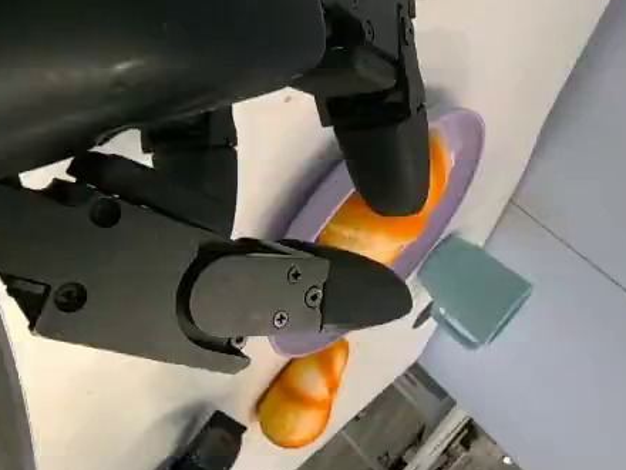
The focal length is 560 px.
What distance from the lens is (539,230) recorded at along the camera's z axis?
2.157 feet

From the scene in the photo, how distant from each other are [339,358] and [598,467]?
0.483 metres

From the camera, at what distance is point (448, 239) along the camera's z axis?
1.897 feet

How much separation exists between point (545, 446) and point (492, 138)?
51.9 cm

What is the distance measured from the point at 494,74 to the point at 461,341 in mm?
302

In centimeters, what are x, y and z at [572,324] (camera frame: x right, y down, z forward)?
(31.6, 10.9, 67.5)

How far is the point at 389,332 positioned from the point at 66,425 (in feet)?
1.449

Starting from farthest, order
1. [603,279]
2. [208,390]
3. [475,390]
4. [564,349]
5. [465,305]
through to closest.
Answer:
1. [475,390]
2. [564,349]
3. [603,279]
4. [465,305]
5. [208,390]

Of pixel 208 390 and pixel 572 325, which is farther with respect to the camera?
pixel 572 325

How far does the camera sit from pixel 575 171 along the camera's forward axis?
1.937 feet

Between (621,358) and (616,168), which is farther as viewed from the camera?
(621,358)

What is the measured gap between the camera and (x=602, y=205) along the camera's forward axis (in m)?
0.584

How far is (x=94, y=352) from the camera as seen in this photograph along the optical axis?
0.264 metres

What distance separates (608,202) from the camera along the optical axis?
1.892 ft

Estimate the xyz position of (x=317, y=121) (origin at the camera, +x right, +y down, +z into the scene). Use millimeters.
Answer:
(3, -59, 287)

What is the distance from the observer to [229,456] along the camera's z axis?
0.375 metres

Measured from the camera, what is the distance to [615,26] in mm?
497

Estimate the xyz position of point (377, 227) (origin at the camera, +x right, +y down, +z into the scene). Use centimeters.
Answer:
(3.7, -0.5, 32.1)

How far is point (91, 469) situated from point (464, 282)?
364 mm

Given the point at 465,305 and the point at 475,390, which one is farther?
the point at 475,390

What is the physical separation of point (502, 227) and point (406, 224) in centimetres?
41.3

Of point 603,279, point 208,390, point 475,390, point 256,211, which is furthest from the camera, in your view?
point 475,390

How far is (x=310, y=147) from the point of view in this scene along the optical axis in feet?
0.965
